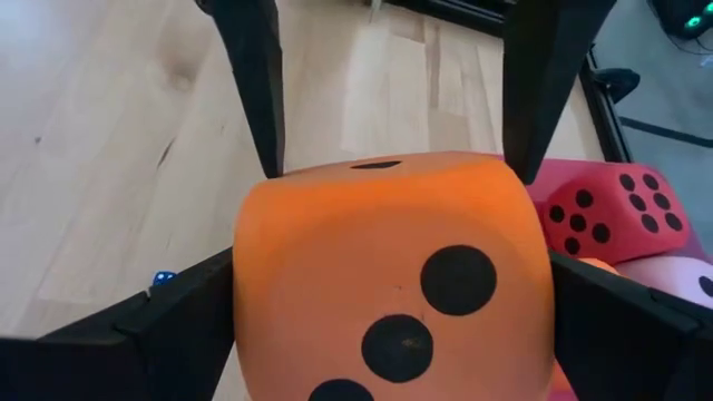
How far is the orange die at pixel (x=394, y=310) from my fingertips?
0.028 meters
